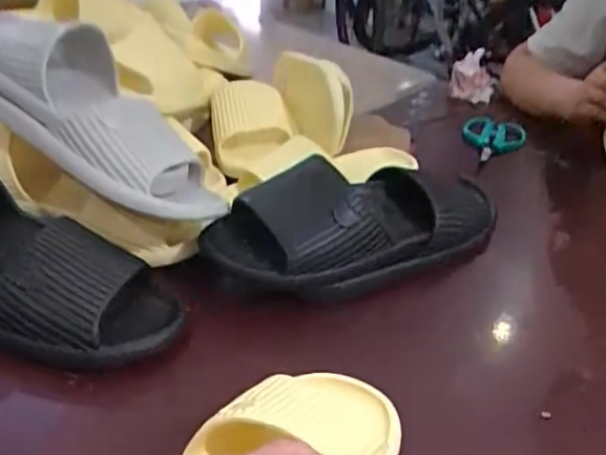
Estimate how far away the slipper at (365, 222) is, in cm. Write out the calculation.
Opposite edges: (232, 201), (487, 240)
True span across the line of sight ≈ 24.5 cm
Span in pixels = sqrt((487 - 232)^2 + (240 - 201)^2) = 258 px
Focal length ≈ 600 px
Depth = focal length * true span / span in pixels = 600 * 24.5 / 258 = 57.0 cm
